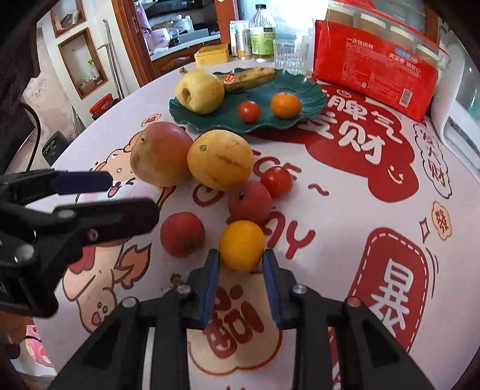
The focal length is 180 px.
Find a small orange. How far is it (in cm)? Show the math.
Location: (241, 245)
Opposite edges: (233, 270), (250, 221)
Apparent span = √((250 - 233)² + (270 - 221)²) = 52 px
Real span ≈ 3.4 cm
Depth = focal length · real span / apparent span = 180 · 3.4 / 52 = 11.8 cm
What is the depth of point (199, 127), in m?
0.20
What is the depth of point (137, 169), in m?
0.14
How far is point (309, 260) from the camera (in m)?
0.13
